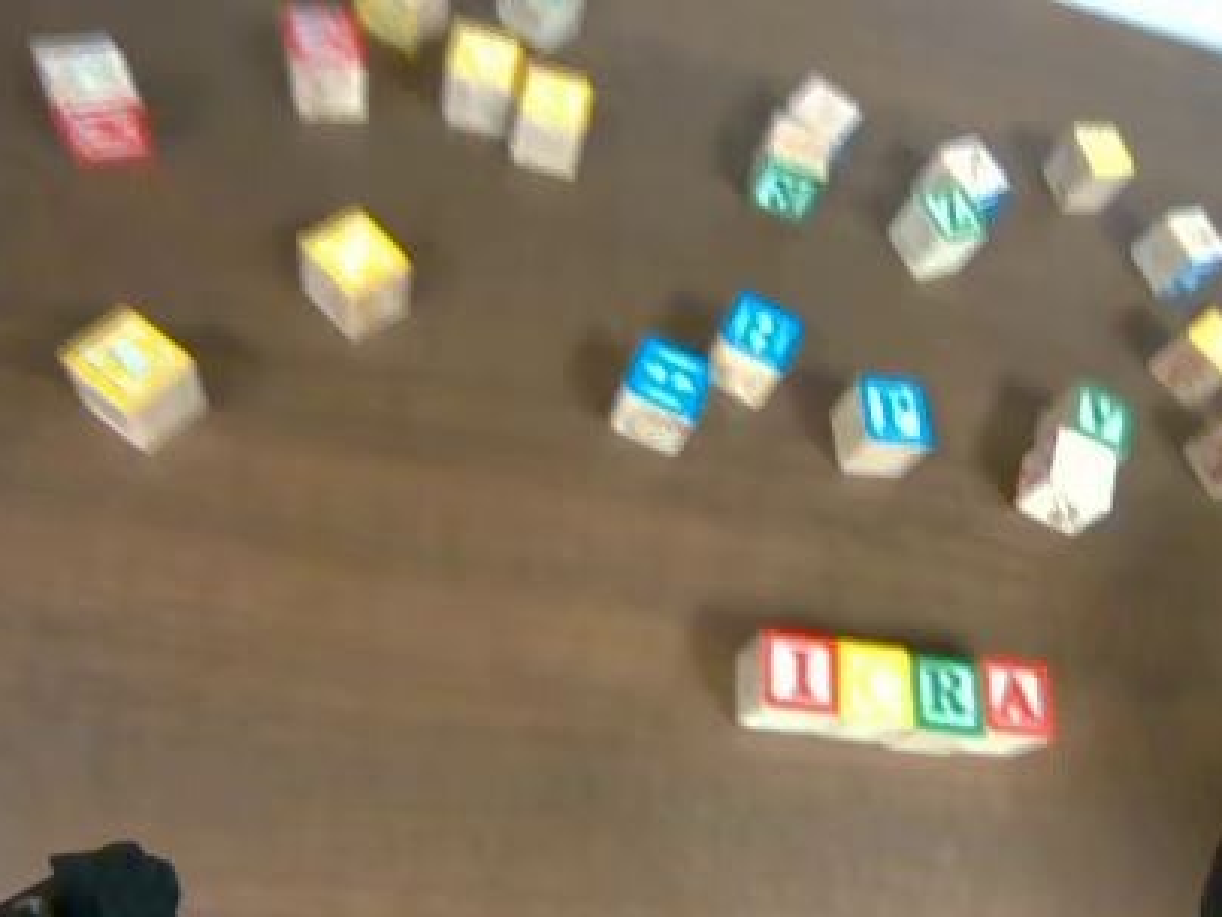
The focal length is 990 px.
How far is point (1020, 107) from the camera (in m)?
0.583
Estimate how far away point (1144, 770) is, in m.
0.423
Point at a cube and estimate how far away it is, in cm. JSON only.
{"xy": [131, 373], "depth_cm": 34.1}
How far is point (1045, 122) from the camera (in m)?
0.583
